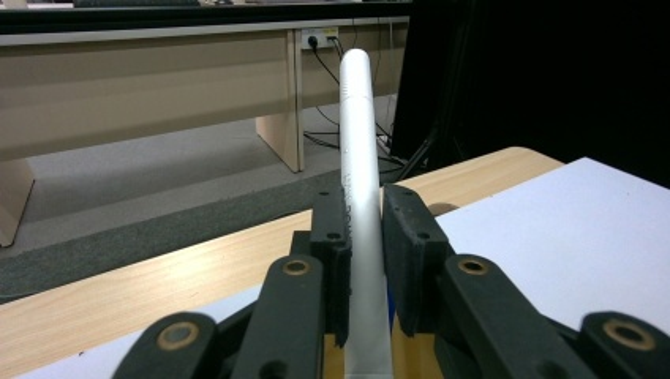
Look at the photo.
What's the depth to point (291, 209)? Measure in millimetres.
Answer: Maybe 1507 millimetres.
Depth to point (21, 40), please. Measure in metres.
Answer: Around 1.020 metres.
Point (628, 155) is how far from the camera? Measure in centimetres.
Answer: Estimated at 91.9 centimetres.
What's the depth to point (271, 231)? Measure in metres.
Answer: It's roughly 0.369 metres from the lens.
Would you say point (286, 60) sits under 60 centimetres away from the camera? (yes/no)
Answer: no
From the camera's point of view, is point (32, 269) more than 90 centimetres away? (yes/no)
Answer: yes
